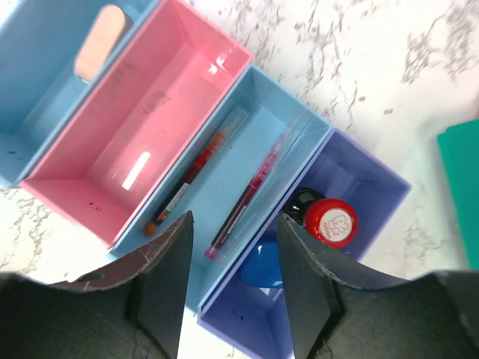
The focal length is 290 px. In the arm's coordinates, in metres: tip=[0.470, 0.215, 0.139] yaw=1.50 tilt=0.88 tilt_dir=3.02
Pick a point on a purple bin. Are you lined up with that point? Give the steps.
Purple bin: pixel (243, 314)
Going straight down, the gripper lands at: (227, 203)
Offset right in the image ≈ 0.012 m
Offset up in the image ≈ -0.093 m
Image right, in the arm's axes = (cos(yaw), sin(yaw)) = (cos(1.50), sin(1.50)) = (0.071, 0.997)
Image up, in the arm's axes = (-sin(yaw), cos(yaw)) = (-0.997, 0.071)
Move = offset right × image right + offset up × image up = 0.012 × (0.071, 0.997) + (-0.093) × (-0.997, 0.071) = (0.094, 0.005) m
Goal = tip + move = (0.470, 0.215) + (0.094, 0.005) = (0.564, 0.220) m
Distance to move = √(0.094² + 0.005²) = 0.094 m
Lined up (within 0.02 m)? 0.094 ≥ 0.02, so no
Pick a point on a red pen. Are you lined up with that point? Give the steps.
Red pen: pixel (220, 239)
Going straight down, the gripper lands at: (227, 203)
Offset right in the image ≈ -0.007 m
Offset up in the image ≈ -0.033 m
Image right, in the arm's axes = (cos(yaw), sin(yaw)) = (cos(1.50), sin(1.50)) = (0.071, 0.997)
Image up, in the arm's axes = (-sin(yaw), cos(yaw)) = (-0.997, 0.071)
Move = offset right × image right + offset up × image up = -0.007 × (0.071, 0.997) + (-0.033) × (-0.997, 0.071) = (0.032, -0.009) m
Goal = tip + move = (0.470, 0.215) + (0.032, -0.009) = (0.502, 0.206) m
Distance to move = √(0.032² + (-0.009)²) = 0.033 m
Lined up (within 0.02 m)? 0.033 ≥ 0.02, so no
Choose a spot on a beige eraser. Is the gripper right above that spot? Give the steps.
Beige eraser: pixel (112, 22)
Going straight down, the gripper lands at: (227, 203)
Offset right in the image ≈ -0.088 m
Offset up in the image ≈ 0.143 m
Image right, in the arm's axes = (cos(yaw), sin(yaw)) = (cos(1.50), sin(1.50)) = (0.071, 0.997)
Image up, in the arm's axes = (-sin(yaw), cos(yaw)) = (-0.997, 0.071)
Move = offset right × image right + offset up × image up = -0.088 × (0.071, 0.997) + 0.143 × (-0.997, 0.071) = (-0.149, -0.078) m
Goal = tip + move = (0.470, 0.215) + (-0.149, -0.078) = (0.321, 0.137) m
Distance to move = √((-0.149)² + (-0.078)²) = 0.168 m
Lined up (within 0.02 m)? 0.168 ≥ 0.02, so no
